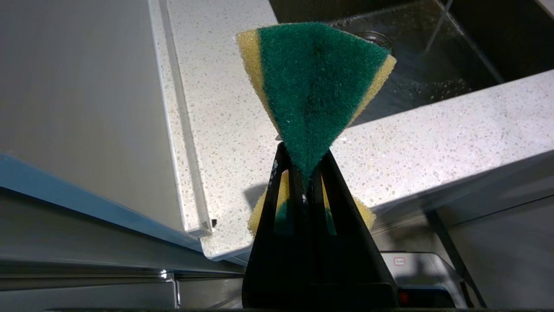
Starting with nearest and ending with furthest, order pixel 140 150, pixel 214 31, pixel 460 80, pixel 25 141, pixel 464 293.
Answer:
pixel 25 141
pixel 140 150
pixel 214 31
pixel 460 80
pixel 464 293

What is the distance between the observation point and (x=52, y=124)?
0.117 m

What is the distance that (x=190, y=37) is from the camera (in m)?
0.376

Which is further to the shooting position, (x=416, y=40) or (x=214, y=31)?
(x=416, y=40)

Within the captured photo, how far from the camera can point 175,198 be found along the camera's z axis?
0.837 ft

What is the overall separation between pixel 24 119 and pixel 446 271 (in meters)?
1.006

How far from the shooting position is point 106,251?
19.2 cm

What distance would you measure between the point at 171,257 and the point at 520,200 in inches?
32.33

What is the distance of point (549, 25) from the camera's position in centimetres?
48.5

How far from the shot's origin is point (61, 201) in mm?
127

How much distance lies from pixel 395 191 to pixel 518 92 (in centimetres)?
22.5

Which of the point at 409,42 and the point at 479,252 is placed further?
the point at 479,252

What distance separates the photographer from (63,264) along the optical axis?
0.531 feet

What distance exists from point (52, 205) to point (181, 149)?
6.03 inches

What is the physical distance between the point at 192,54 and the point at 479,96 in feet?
1.231

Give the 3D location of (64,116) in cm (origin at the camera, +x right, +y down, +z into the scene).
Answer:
(-9.7, -2.1, 12.8)

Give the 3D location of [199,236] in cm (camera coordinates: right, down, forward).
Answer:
(-7.6, 7.4, 27.7)

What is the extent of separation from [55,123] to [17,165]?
29 mm

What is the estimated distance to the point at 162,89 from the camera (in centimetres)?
31.6

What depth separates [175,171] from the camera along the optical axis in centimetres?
27.6

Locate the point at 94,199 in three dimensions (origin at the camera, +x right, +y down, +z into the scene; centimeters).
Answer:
(-8.9, 1.9, 13.7)

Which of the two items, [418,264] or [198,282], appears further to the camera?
[418,264]

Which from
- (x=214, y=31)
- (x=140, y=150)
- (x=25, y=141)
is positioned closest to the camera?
(x=25, y=141)
